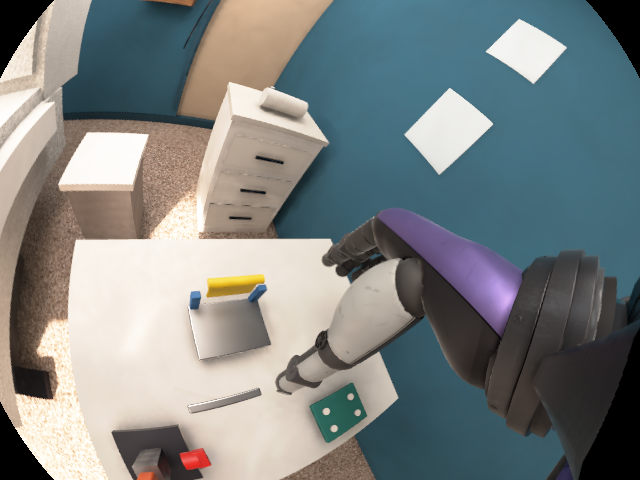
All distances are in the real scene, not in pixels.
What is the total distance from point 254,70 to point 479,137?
2.128 m

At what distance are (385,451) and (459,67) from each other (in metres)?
2.095

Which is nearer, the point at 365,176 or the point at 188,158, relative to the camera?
the point at 365,176

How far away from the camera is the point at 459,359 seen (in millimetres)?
74

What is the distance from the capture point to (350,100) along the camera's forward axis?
1.092m

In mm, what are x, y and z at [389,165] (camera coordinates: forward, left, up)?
(928, -323, 346)

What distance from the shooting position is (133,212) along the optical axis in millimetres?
799

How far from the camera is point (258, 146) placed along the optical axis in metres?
0.953

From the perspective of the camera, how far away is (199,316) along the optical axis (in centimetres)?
31.8

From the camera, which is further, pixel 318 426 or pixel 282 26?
pixel 282 26

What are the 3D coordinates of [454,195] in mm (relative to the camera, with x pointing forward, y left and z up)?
(703, -514, 170)

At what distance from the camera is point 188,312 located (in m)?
0.312

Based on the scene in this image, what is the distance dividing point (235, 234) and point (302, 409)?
1351mm

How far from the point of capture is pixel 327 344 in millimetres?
151

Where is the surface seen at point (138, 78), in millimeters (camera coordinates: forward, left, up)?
(1074, 1677, 1492)

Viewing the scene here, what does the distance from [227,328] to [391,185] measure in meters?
0.866

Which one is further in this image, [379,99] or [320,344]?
[379,99]

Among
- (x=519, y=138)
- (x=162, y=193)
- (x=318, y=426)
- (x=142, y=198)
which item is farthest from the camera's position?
(x=162, y=193)

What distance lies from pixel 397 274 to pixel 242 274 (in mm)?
383

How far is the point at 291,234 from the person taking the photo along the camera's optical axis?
1556 millimetres

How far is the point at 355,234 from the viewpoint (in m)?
0.251

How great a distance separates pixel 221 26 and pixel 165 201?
1655mm

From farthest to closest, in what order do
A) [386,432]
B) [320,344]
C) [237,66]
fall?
[237,66] > [386,432] > [320,344]
